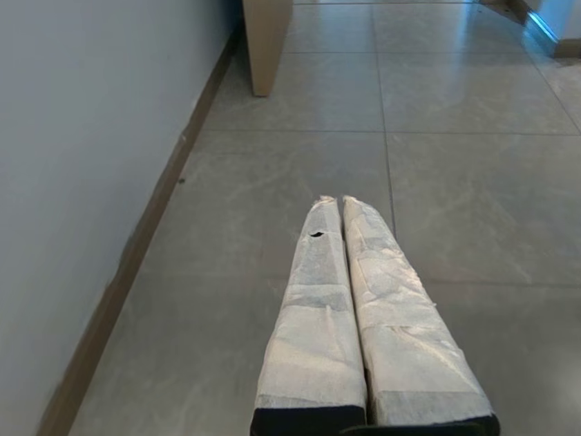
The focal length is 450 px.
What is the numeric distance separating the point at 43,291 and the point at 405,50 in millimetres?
1684

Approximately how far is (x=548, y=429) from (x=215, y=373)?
1.957ft

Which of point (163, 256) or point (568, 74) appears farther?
point (568, 74)

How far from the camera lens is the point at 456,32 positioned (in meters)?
2.036

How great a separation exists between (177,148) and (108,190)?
416 mm

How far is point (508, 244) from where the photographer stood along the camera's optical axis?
1.062 meters

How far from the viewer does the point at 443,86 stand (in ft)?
5.459

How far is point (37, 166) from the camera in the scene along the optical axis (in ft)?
2.326

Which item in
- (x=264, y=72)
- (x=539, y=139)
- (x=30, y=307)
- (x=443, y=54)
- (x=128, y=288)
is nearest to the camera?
(x=30, y=307)

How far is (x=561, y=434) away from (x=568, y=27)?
1.612m

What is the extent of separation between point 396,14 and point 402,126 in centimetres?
104.2

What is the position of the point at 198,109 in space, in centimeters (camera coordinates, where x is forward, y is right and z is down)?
(150.0, -30.1, -35.3)

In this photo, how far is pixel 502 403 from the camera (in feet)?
2.546

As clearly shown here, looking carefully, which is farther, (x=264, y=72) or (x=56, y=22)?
(x=264, y=72)

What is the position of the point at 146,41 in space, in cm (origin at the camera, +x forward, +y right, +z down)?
(110.4, -34.6, -42.3)

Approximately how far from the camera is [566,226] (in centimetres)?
109.9

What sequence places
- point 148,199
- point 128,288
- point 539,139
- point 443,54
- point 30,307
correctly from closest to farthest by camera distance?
point 30,307 → point 128,288 → point 148,199 → point 539,139 → point 443,54

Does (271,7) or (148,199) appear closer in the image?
(148,199)

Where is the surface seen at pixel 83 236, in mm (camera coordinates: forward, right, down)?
(840, -382, 36)

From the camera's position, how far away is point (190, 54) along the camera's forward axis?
1.442m

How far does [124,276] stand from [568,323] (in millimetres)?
937

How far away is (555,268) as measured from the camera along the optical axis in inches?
39.36

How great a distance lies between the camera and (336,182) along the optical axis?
1271 mm
